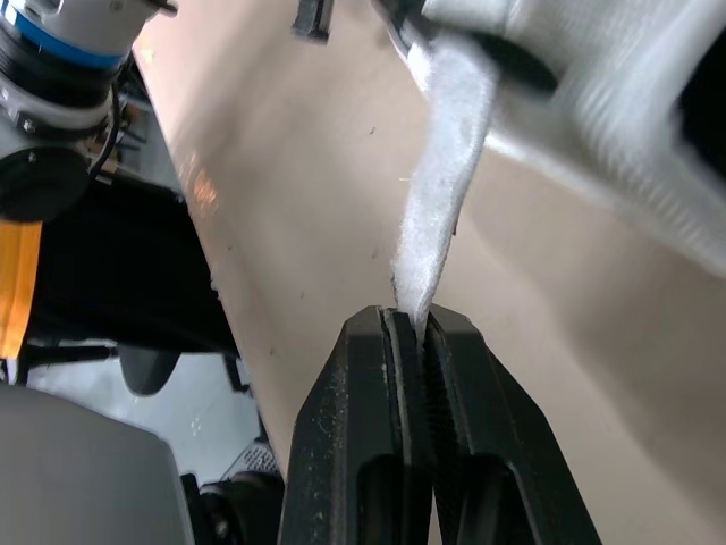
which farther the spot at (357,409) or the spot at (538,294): the spot at (538,294)
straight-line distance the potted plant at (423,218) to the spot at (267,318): not visible
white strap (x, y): (447,172)
